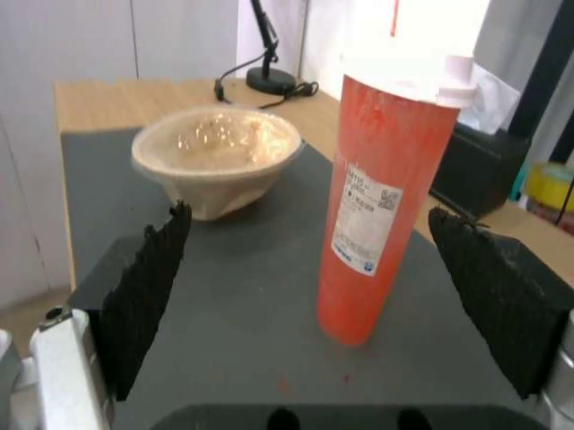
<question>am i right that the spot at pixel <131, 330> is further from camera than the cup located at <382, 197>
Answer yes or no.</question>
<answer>no</answer>
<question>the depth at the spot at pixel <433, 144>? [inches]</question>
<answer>roughly 6.9 inches</answer>
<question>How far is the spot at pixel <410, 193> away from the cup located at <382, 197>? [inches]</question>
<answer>roughly 0.7 inches</answer>
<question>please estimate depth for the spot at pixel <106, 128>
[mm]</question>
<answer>roughly 521 millimeters</answer>
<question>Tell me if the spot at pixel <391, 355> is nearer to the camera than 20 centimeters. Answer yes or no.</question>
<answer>no</answer>
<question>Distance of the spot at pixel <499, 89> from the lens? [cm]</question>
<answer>roughly 43.5 centimeters</answer>
